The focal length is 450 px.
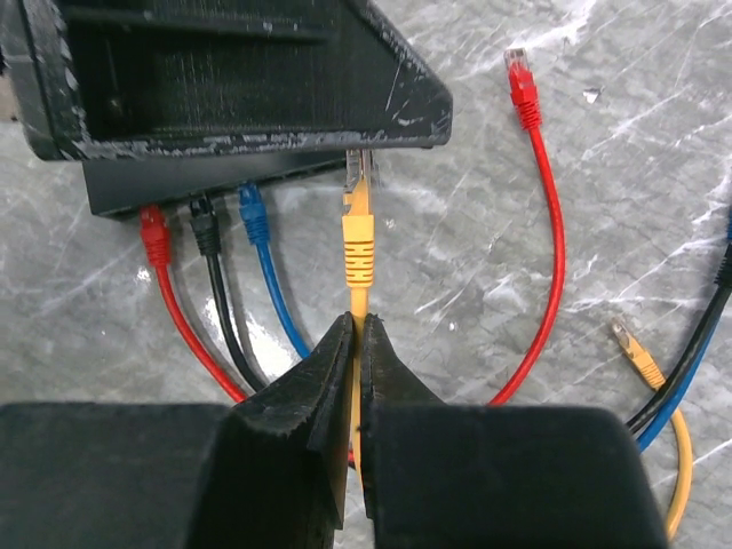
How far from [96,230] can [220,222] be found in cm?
7.6

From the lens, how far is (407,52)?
10.3 cm

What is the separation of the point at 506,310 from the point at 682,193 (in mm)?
124

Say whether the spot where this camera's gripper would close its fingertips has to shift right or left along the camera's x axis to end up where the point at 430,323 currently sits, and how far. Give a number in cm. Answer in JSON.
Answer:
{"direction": "right", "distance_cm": 3.8}

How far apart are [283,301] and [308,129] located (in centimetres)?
16.5

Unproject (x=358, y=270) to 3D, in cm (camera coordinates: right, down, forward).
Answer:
(-0.5, 0.0, 13.4)

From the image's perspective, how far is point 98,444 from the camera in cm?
3.3

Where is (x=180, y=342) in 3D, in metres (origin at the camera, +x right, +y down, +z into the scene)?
(-0.116, 0.042, 0.266)

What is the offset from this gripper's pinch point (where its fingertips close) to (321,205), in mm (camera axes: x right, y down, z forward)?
(-26, -58, 117)

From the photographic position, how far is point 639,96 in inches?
10.34

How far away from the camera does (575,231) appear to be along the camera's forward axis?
261 millimetres

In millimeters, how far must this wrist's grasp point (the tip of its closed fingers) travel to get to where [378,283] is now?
115

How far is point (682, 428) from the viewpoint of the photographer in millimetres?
249

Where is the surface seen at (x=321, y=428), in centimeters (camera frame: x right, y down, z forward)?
(-0.8, 2.3, 6.7)

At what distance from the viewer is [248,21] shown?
0.296ft

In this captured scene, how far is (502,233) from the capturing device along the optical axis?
26.3cm

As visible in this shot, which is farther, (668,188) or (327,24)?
(668,188)

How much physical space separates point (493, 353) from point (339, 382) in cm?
18.6

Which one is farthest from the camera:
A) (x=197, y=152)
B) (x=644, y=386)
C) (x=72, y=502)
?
(x=644, y=386)

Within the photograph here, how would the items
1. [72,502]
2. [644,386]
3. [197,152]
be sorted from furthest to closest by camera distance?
[644,386]
[197,152]
[72,502]

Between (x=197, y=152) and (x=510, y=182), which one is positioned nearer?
(x=197, y=152)

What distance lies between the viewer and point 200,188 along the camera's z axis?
24.4 centimetres

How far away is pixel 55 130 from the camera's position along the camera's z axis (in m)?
0.080

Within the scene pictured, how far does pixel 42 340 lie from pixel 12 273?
0.148 ft

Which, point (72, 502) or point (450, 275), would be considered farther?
point (450, 275)

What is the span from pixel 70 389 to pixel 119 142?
0.806 feet

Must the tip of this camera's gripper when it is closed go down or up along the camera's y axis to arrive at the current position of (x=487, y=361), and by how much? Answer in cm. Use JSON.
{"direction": "down", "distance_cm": 3.4}
